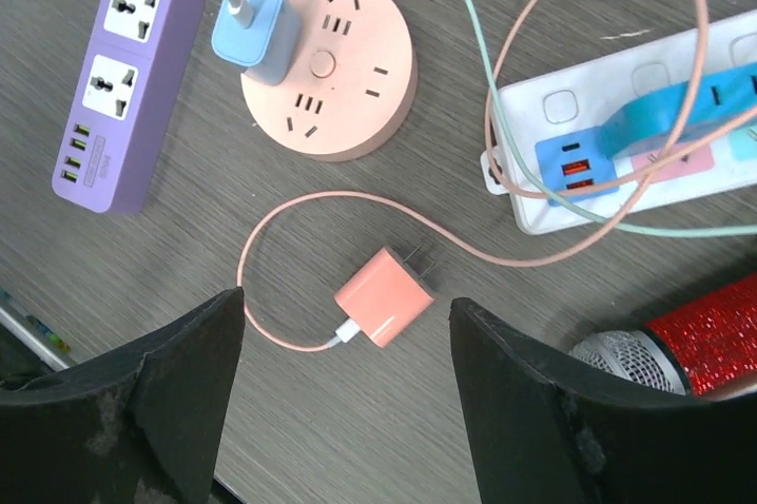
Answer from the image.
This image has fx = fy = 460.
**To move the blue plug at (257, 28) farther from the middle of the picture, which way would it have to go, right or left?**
left

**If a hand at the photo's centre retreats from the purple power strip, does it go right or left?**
right

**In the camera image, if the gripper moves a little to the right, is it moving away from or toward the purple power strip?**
away from

